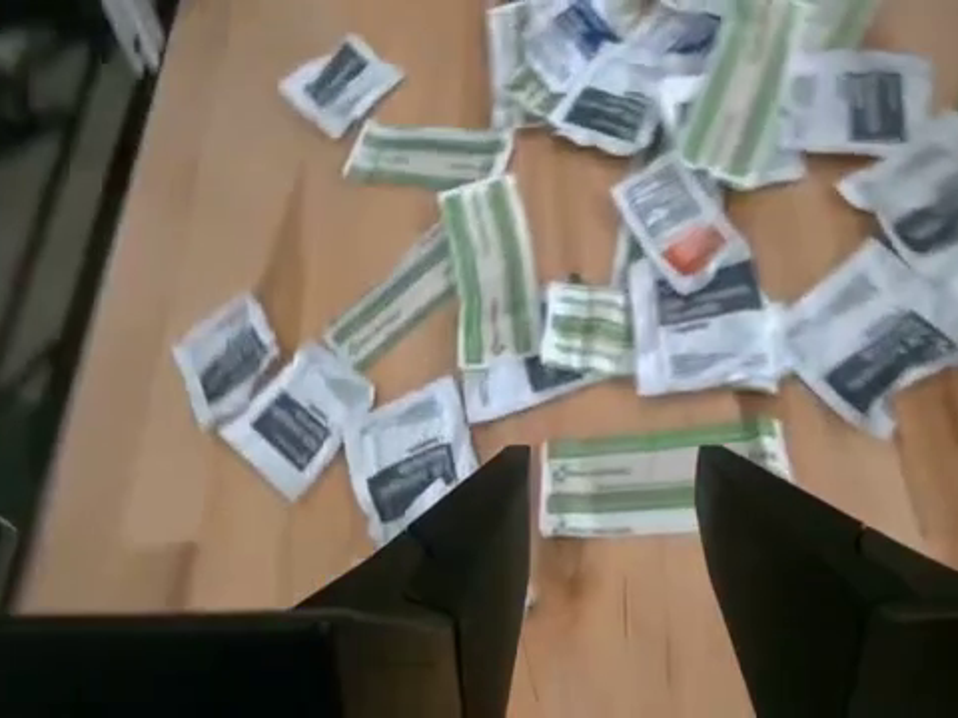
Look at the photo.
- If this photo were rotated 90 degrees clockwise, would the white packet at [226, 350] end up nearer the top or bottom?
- Top
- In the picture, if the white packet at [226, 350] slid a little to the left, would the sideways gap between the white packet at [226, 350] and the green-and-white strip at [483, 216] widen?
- Yes
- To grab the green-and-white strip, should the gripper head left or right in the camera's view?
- Left
